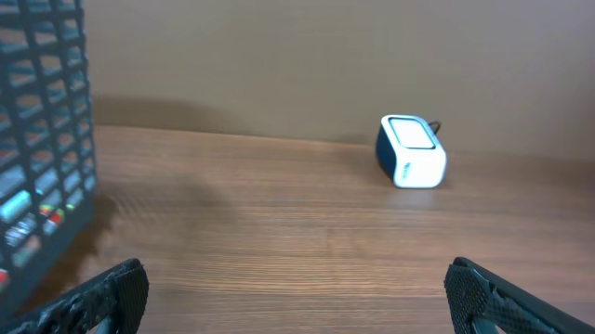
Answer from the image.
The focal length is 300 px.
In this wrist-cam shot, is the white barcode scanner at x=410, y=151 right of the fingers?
yes
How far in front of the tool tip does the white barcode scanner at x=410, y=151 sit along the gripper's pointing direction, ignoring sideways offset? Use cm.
37.8 centimetres
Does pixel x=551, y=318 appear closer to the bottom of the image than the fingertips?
yes
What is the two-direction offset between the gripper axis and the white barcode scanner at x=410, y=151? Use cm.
right 18.1 centimetres and down 11.8 centimetres
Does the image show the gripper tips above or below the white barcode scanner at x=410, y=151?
below
